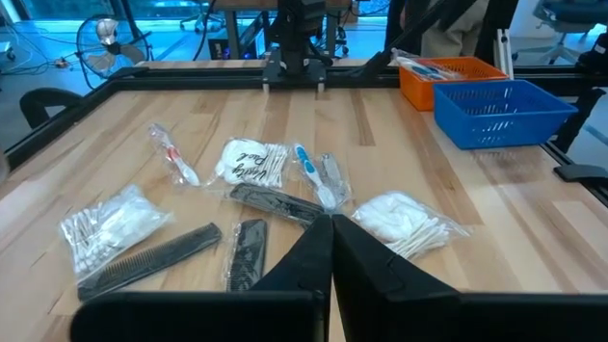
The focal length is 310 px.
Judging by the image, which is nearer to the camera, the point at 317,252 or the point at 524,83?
the point at 317,252

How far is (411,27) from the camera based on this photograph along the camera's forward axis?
55.1 centimetres

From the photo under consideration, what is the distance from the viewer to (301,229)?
0.32 metres

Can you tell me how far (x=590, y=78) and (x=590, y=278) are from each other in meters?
0.52

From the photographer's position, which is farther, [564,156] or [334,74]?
[334,74]

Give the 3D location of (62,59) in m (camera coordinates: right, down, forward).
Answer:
(-2.497, -1.154, 3.219)

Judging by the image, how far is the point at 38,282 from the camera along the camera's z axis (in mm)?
275

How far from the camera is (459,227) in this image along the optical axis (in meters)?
0.29

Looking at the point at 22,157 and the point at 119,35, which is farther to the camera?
the point at 119,35

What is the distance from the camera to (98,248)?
0.29m

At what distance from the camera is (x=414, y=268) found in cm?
6.7

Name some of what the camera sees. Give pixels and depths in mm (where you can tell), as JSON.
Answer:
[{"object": "red toothbrush", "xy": [171, 156], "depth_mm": 423}, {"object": "dark comb", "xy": [151, 257], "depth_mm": 292}, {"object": "blue tray", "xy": [502, 108]}, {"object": "blue toothbrush", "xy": [309, 169], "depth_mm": 384}]

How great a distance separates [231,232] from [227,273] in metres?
0.05

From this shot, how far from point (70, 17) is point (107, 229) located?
490.5cm

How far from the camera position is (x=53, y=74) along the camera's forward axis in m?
3.03

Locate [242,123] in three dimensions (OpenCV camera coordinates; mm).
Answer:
(-100, -77, 511)

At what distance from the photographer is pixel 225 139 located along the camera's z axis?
1.543 ft

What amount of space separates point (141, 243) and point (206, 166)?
0.445ft
